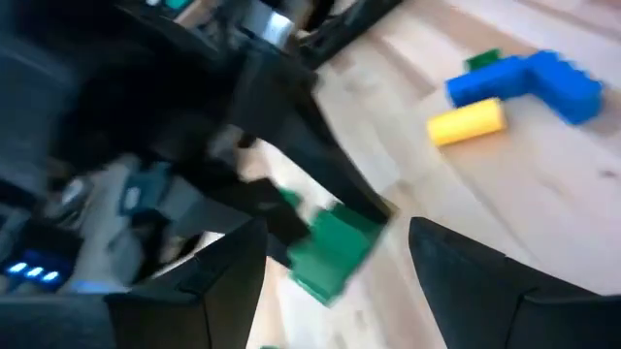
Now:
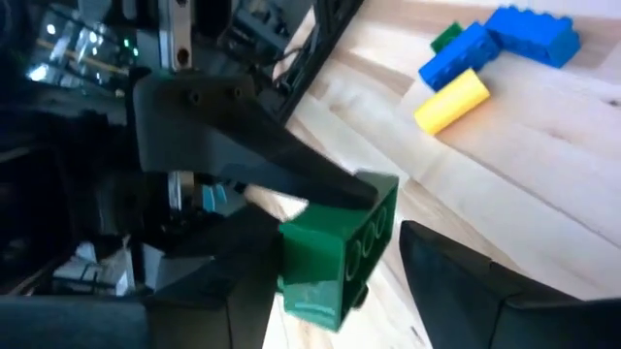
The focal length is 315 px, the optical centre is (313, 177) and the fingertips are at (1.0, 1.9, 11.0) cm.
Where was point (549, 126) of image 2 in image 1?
[546, 174]
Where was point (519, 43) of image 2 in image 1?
[547, 89]
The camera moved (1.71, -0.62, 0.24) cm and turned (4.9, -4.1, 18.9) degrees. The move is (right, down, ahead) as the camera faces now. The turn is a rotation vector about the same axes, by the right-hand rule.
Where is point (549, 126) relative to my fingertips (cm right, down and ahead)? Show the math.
Same point in image 1: (546, 174)
Lens distortion: small
Corrected for the turn = (546, 174) rotated by (-4.9, 4.1, -18.9) degrees = (570, 118)
Disparity in x = 570 - 549 = 21 px
Pixels from centre = 570 - 313 = 257 px
Depth = (focal length * move right - pixels from centre * move ahead) / disparity = (315 * 1.71 - 257 * 0.24) / 21 = (538.65 - 61.68) / 21 = 476.97 / 21 = 22.7 cm
Right of the camera ~ 17.3 cm
Down from the camera ~ -3.7 cm
Offset = (right, down, depth) - fingertips = (17.3, -3.7, 22.7) - (1.0, 1.9, 11.0) = (16.3, -5.6, 11.7) cm
Between the fingers? no
